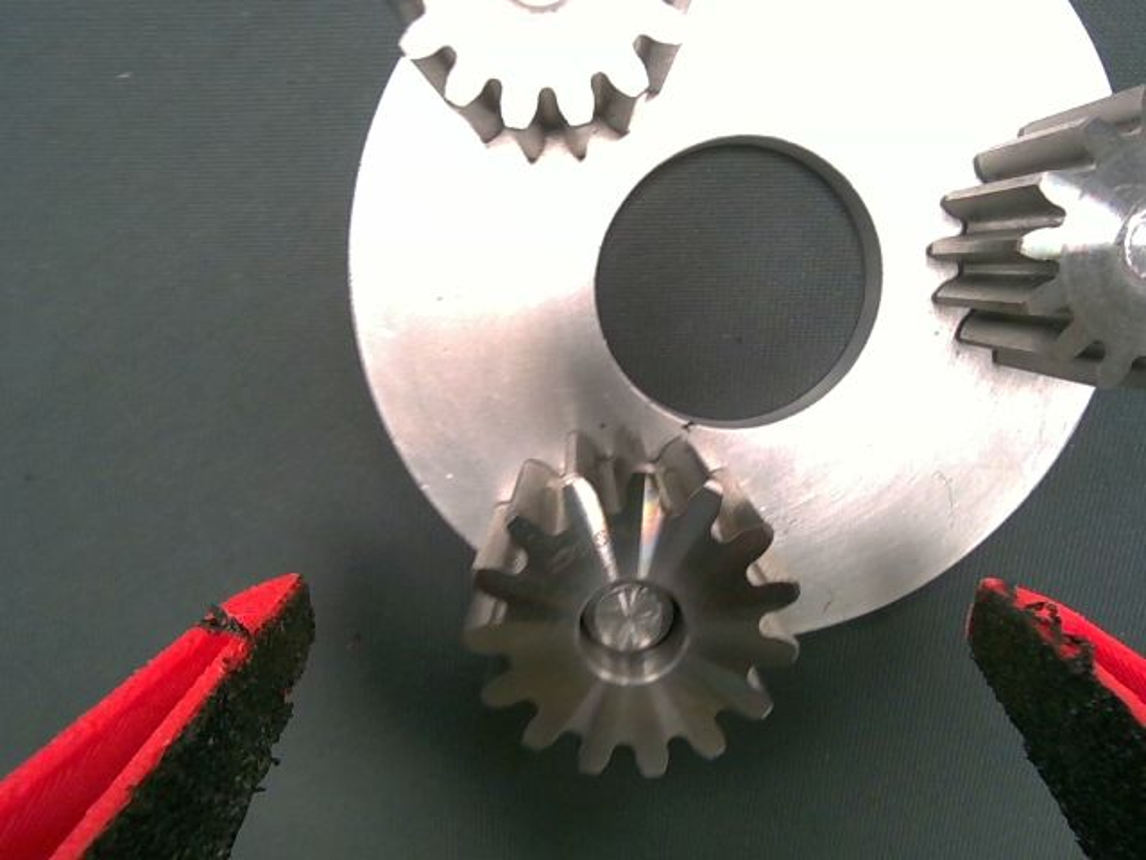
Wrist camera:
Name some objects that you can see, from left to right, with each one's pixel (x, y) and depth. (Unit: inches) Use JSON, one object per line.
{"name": "silver metal gear", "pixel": [538, 72], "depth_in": 3.7}
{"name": "silver metal gear", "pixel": [624, 595], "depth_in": 4.2}
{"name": "silver metal gear", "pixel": [1050, 253], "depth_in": 3.8}

